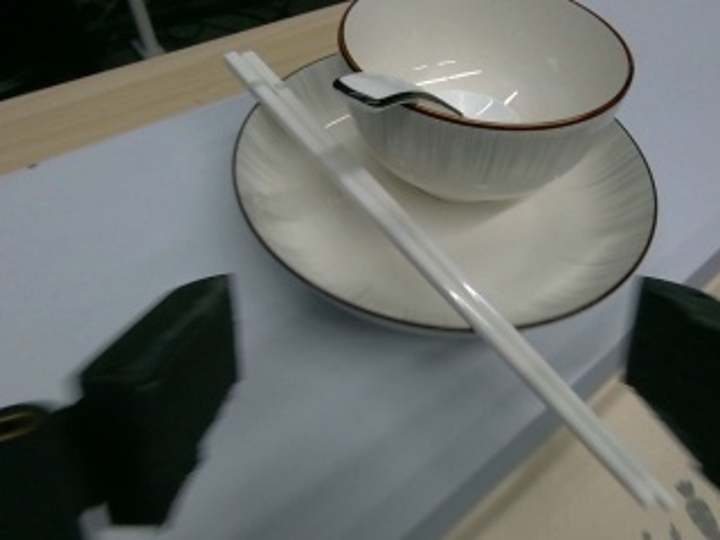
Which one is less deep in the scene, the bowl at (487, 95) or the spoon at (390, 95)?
The spoon
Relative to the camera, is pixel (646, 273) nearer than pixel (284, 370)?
No
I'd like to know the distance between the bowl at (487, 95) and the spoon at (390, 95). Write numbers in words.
Eleven centimetres
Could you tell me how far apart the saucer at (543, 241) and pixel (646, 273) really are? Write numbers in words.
Five centimetres
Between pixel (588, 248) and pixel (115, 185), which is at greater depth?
Pixel (115, 185)
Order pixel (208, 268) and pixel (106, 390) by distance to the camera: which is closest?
Pixel (106, 390)
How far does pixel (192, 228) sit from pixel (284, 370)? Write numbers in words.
Eight centimetres
